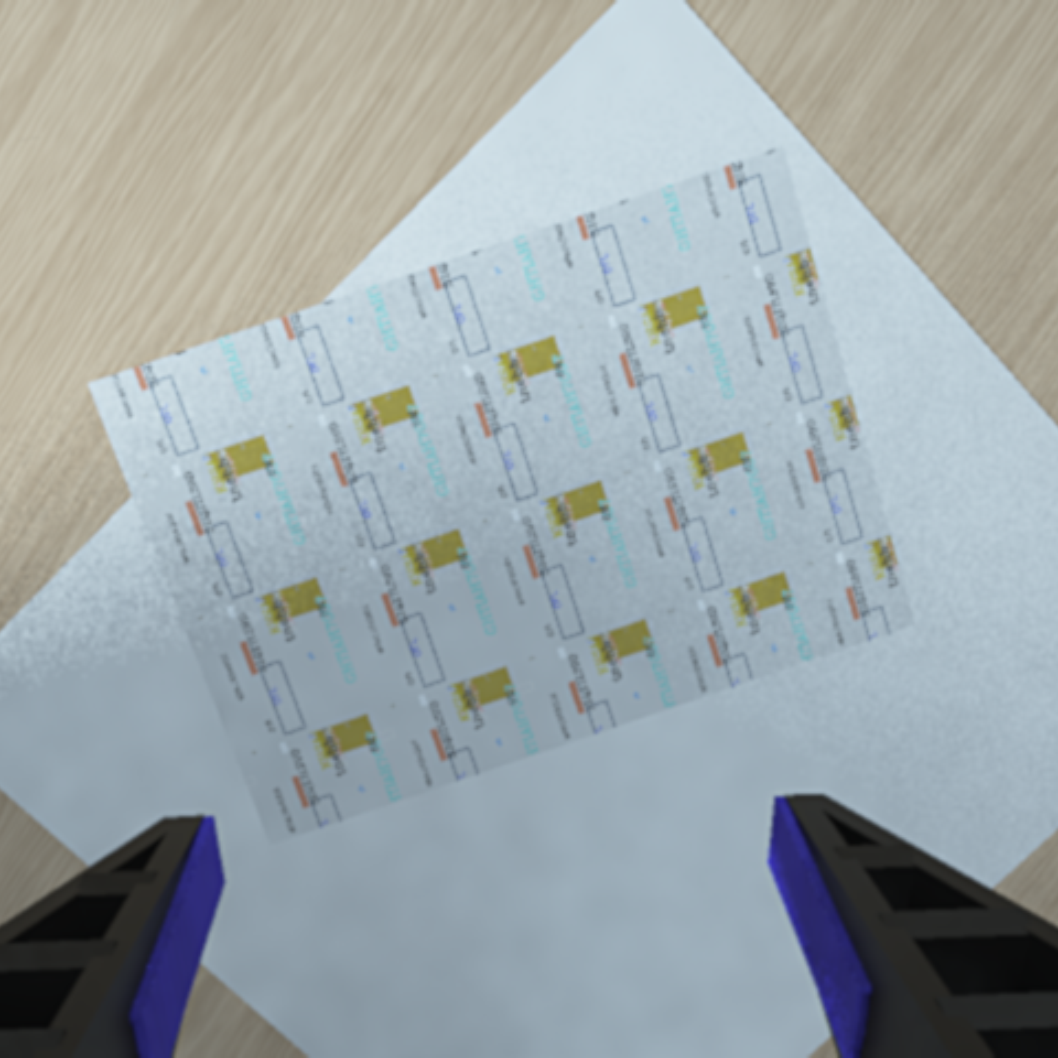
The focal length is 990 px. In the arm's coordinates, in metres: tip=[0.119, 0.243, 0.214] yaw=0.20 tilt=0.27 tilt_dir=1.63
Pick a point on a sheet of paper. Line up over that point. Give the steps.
Sheet of paper: pixel (512, 497)
Spot straight below the gripper: (457, 523)
Error right in the picture ~ 0.024 m
Error up in the picture ~ 0.011 m
Picture right, in the arm's axes = (cos(yaw), sin(yaw)) = (cos(0.20), sin(0.20)) = (0.980, 0.199)
Picture up, in the arm's axes = (-sin(yaw), cos(yaw)) = (-0.199, 0.980)
Move = error right * picture right + error up * picture up = 0.024 * (0.980, 0.199) + 0.011 * (-0.199, 0.980) = (0.021, 0.016) m
Goal = tip + move = (0.119, 0.243) + (0.021, 0.016) = (0.140, 0.259) m
Length of the move = sqrt(0.021**2 + 0.016**2) = 0.026 m
Lined up to begin with (within 0.02 m)? 0.026 >= 0.02, so no
